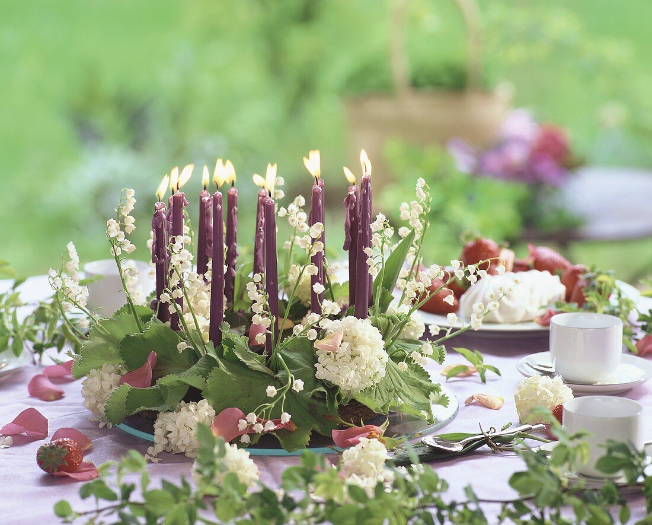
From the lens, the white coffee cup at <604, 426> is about 1.1 metres away.
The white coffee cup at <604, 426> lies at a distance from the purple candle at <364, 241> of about 0.3 metres.
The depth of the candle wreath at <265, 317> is 1.2 metres.
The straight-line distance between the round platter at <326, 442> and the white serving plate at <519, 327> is 0.4 metres.
